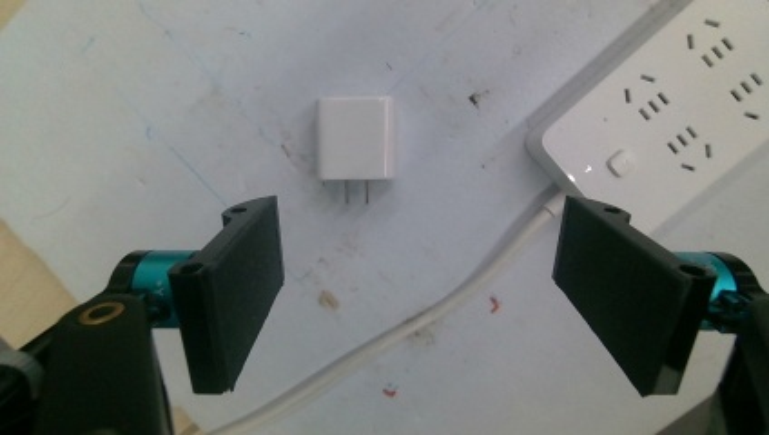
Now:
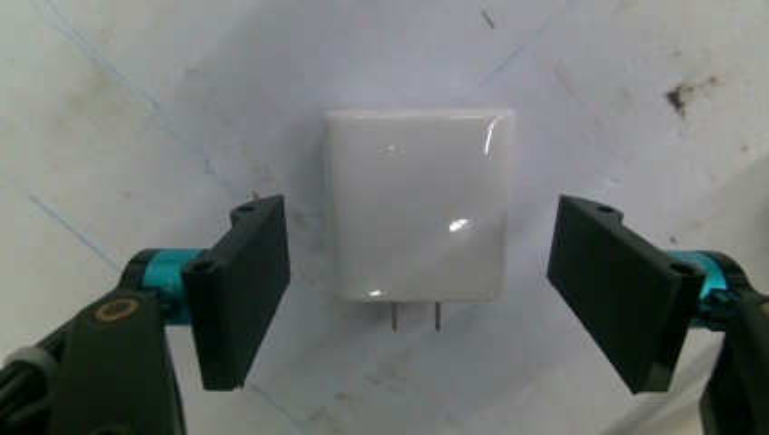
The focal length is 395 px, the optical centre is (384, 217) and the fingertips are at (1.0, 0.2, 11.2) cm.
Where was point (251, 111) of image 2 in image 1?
[283, 105]
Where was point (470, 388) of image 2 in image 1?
[391, 253]
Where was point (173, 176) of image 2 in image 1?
[243, 137]
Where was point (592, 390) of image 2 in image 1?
[456, 253]
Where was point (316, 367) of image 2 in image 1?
[308, 241]
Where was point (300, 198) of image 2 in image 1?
[303, 146]
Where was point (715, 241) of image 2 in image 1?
[502, 167]
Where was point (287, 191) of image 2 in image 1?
[298, 143]
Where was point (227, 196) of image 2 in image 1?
[269, 147]
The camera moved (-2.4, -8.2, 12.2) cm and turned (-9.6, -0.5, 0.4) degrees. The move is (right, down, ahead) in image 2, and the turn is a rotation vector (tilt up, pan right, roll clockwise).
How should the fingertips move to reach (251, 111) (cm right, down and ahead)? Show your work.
In image 1: (283, 105)
Lens distortion: small
With the camera's turn undone = (283, 105) rotated by (9.6, 0.5, -0.4) degrees = (279, 30)
Disparity in y = 30 - 111 = -81 px
Pixels from centre = 30 - 217 = -187 px
Depth = (focal length · move down - pixels from centre · move ahead) / disparity = (395 · (-8.2) - (-187) · 12.2) / (-81) = (-3239 - (-2281.4)) / (-81) = -957.6 / (-81) = 11.8 cm
Right of the camera = (x - centre x) · depth / focal length = (251 - 384) · 11.8 / 395 = -4.0 cm
Down from the camera = (y - centre y) · depth / focal length = (111 - 217) · 11.8 / 395 = -3.2 cm
Offset = (right, down, depth) - fingertips = (-4.0, -3.2, 11.8) - (1.0, 0.2, 11.2) = (-5.0, -3.4, 0.6) cm
Is that point where the fingertips would close? no
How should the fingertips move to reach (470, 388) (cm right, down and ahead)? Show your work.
In image 1: (391, 253)
Lens distortion: small
With the camera's turn undone = (391, 253) rotated by (9.6, 0.5, -0.4) degrees = (394, 187)
Disparity in y = 187 - 388 = -201 px
Pixels from centre = 187 - 217 = -30 px
Depth = (focal length · move down - pixels from centre · move ahead) / disparity = (395 · (-8.2) - (-30) · 12.2) / (-201) = (-3239 - (-366)) / (-201) = -2873 / (-201) = 14.3 cm
Right of the camera = (x - centre x) · depth / focal length = (470 - 384) · 14.3 / 395 = 3.1 cm
Down from the camera = (y - centre y) · depth / focal length = (388 - 217) · 14.3 / 395 = 6.2 cm
Offset = (right, down, depth) - fingertips = (3.1, 6.2, 14.3) - (1.0, 0.2, 11.2) = (2.1, 6.0, 3.1) cm
Is that point where the fingertips would close? no
